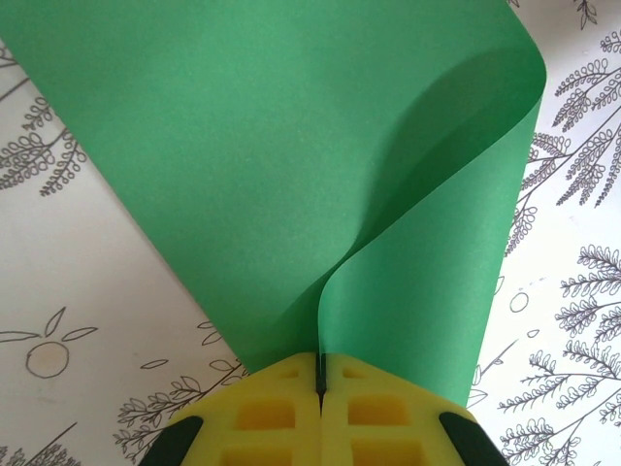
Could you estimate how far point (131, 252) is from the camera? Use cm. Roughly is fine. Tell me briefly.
Depth: 8cm.
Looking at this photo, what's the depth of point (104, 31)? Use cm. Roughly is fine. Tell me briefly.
About 7cm from the camera.
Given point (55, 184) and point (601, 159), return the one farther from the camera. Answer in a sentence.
It's point (601, 159).
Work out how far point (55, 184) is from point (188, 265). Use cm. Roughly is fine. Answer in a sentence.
It's about 3cm.
